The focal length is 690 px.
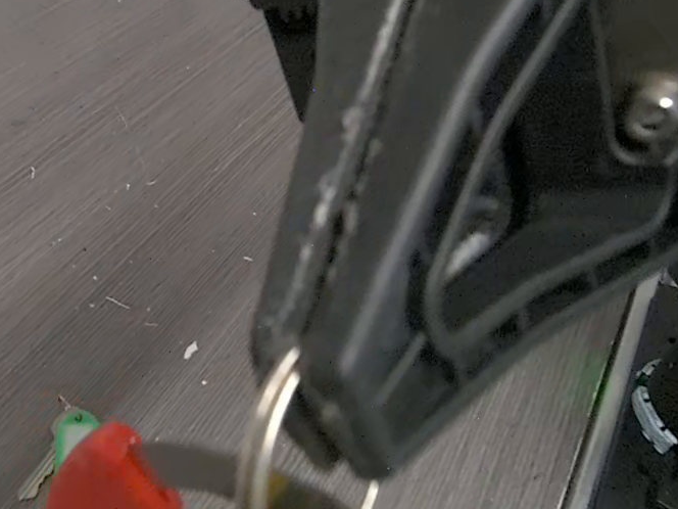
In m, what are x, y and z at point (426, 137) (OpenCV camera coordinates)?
(0.008, -0.011, 0.070)

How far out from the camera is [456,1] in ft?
0.253

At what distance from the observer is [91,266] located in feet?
1.414

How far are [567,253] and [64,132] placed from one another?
19.59 inches

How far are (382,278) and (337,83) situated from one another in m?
0.025

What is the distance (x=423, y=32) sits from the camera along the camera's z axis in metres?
0.077

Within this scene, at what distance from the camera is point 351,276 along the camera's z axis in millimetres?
64

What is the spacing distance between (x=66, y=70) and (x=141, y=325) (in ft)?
0.924

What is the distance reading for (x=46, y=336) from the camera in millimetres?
390

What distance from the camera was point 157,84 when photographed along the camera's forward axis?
0.583 meters

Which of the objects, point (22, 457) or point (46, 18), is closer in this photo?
point (22, 457)

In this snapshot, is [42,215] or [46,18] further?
[46,18]

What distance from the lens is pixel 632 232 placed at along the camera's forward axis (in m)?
0.100

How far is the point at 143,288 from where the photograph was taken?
42.8 centimetres

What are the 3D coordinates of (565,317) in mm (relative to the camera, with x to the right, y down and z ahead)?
(27, 7, 94)

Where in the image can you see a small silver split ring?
(254, 443)

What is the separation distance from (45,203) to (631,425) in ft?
1.277
